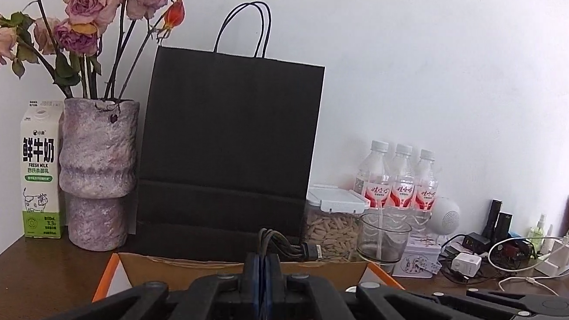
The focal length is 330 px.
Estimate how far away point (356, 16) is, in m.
0.556
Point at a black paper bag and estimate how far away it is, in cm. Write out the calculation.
Location: (229, 124)
Opposite edges: (144, 130), (312, 150)
Size in the image = sqrt((312 - 144)^2 + (150 - 130)^2) = 169 px
True size: about 25.0 cm
Depth = focal length * true size / size in the image = 330 * 25.0 / 169 = 48.8 cm
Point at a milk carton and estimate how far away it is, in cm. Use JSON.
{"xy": [41, 124], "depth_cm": 43.2}
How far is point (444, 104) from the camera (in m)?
0.623
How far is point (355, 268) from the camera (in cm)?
41.6
